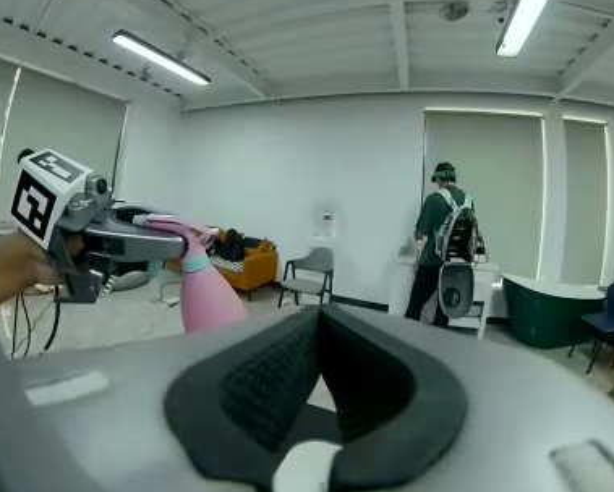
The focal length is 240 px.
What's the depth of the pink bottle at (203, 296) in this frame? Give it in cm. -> 27.9 centimetres.
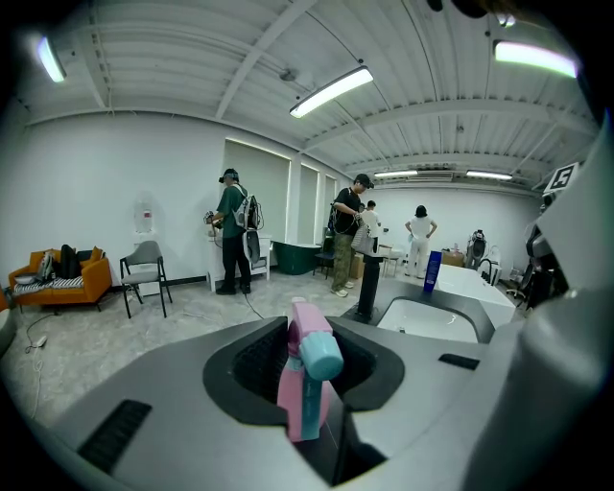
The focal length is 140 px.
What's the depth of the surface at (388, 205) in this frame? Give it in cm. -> 436.3 centimetres.
